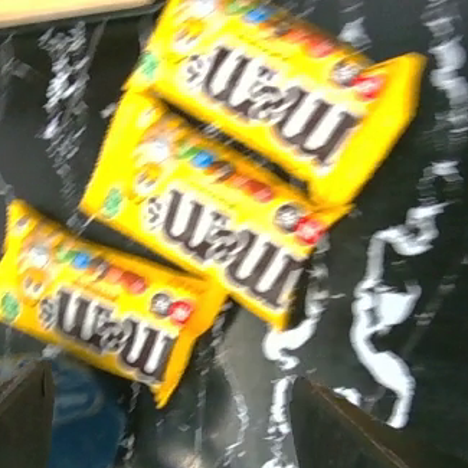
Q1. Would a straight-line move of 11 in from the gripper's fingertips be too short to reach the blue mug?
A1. No

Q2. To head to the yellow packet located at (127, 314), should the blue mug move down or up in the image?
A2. Up

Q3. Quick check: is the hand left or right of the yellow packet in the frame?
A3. Right

